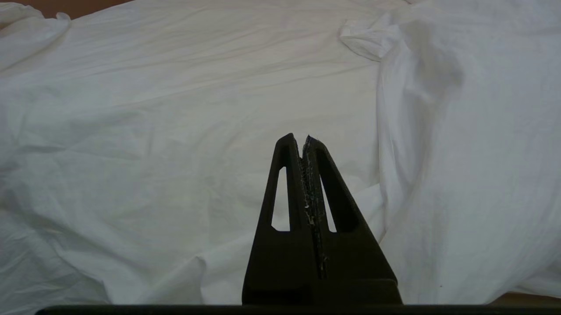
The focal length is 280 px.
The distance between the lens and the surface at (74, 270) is 426 mm.
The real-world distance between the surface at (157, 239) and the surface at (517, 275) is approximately 412 mm.
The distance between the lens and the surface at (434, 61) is 388 mm.
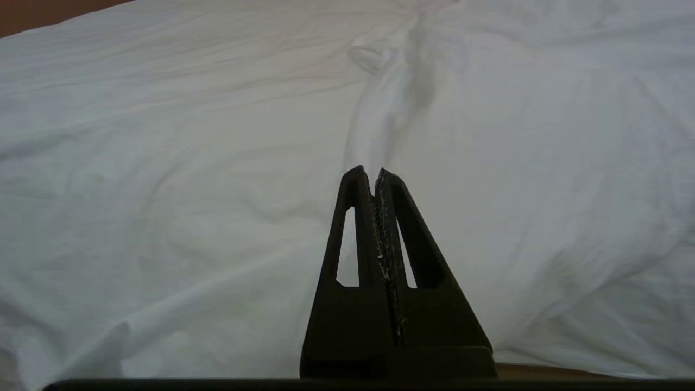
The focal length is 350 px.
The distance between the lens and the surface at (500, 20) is 541 mm.
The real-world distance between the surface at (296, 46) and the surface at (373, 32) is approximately 165 mm.
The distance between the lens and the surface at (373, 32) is 724 mm.
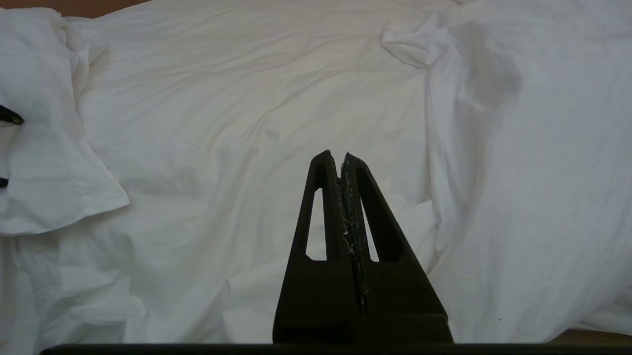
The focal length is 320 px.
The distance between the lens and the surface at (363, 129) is 397 mm.
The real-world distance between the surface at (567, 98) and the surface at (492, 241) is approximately 171 mm.
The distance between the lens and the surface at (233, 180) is 380 mm.
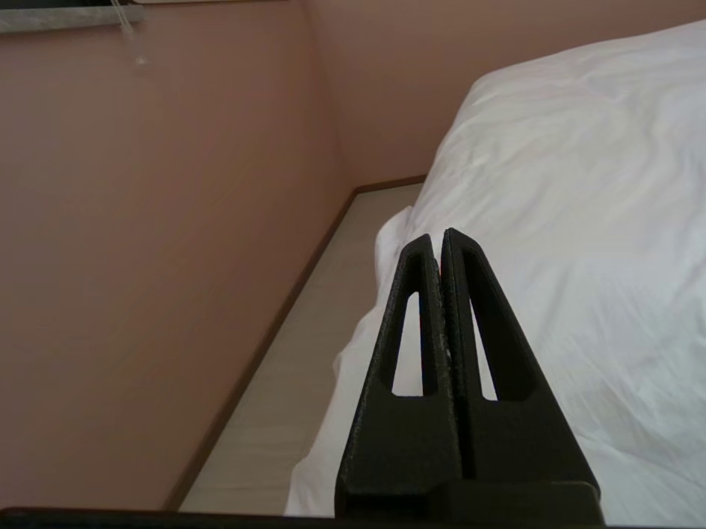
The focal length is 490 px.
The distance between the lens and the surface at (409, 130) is 2806 mm.
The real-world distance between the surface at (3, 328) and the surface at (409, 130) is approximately 2298 mm.
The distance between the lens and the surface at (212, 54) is 1718 mm.
